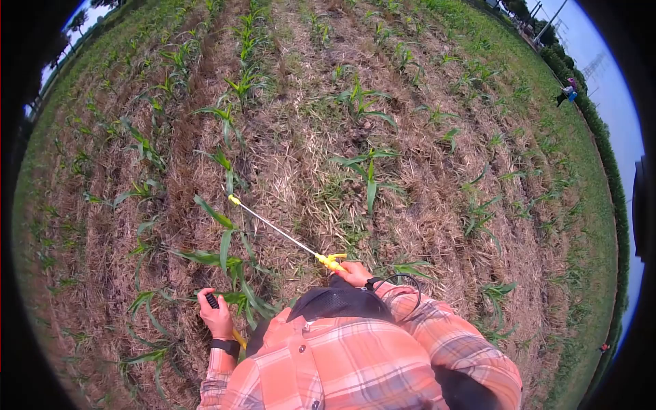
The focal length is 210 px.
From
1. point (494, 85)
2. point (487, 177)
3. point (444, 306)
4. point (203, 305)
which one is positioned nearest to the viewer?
point (444, 306)

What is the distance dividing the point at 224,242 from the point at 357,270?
0.585 metres

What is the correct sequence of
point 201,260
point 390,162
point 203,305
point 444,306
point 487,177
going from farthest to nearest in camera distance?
point 487,177
point 390,162
point 201,260
point 203,305
point 444,306

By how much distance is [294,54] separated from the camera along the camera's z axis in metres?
1.761

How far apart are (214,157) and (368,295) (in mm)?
1123

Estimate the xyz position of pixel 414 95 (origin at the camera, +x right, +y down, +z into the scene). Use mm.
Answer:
(905, -1215, 1860)

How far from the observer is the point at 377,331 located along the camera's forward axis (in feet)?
0.790

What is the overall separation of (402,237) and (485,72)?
2.805 meters

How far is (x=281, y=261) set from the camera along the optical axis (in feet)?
3.978

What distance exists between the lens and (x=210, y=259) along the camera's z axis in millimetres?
811

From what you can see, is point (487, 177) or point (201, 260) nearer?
point (201, 260)

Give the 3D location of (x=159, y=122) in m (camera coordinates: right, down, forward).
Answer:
(-1.452, -0.749, 1.237)

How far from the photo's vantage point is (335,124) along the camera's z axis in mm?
1515

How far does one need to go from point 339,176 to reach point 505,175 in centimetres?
192.1

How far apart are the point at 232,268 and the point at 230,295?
0.140 meters

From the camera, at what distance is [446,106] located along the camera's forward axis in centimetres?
181.9

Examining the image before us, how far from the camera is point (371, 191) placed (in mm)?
1110

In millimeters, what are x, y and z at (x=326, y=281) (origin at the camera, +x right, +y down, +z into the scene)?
(-19, 420, 1181)

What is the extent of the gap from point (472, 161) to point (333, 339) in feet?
6.850

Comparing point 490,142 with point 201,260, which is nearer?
point 201,260

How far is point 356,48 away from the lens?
1.759 m

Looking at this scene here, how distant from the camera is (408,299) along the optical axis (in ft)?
1.260

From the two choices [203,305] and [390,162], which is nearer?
[203,305]
